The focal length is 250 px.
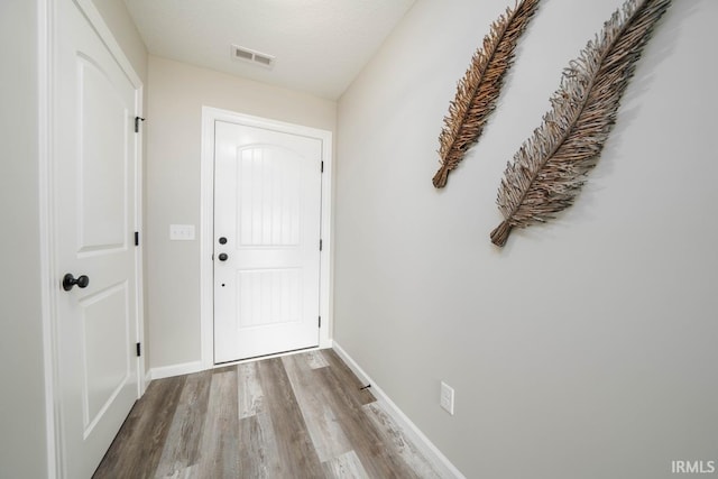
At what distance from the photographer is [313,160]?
2326 millimetres

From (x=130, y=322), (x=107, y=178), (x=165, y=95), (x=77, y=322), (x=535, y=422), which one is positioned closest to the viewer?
(x=535, y=422)

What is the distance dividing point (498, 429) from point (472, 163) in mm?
1071

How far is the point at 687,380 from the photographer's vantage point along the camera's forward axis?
1.84 ft

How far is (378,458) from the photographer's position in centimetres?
125

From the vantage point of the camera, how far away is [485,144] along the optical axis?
3.36 feet

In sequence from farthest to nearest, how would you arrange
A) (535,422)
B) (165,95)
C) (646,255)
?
(165,95)
(535,422)
(646,255)

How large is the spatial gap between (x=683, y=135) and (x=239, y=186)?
2300 mm

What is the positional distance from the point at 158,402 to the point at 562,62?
267 centimetres

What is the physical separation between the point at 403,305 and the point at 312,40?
6.01ft

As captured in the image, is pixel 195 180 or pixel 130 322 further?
pixel 195 180

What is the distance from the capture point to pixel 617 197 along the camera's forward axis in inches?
26.3

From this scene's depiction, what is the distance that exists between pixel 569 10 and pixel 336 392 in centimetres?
220

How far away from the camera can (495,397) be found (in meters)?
0.97

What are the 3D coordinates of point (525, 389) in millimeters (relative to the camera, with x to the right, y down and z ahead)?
(589, 531, 876)

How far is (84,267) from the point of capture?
1082mm

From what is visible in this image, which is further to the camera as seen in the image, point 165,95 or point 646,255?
point 165,95

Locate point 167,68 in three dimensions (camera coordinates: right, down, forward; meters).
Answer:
(-1.43, -1.27, 1.85)

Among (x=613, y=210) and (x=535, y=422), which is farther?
(x=535, y=422)

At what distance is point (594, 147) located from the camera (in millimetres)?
692

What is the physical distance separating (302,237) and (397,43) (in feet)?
5.34

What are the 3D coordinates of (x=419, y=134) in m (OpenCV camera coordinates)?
(0.33, -0.59, 1.38)

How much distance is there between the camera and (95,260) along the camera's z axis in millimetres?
1165
